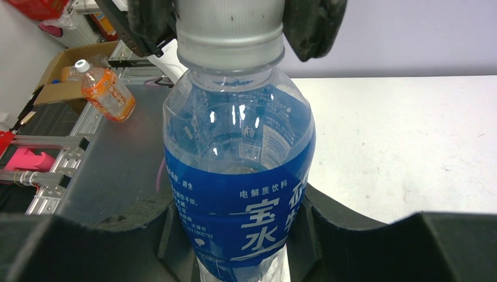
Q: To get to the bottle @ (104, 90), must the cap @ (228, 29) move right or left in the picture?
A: Left
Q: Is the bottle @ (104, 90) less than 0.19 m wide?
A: Yes
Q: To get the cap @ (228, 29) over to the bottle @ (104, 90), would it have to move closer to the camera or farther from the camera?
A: Farther
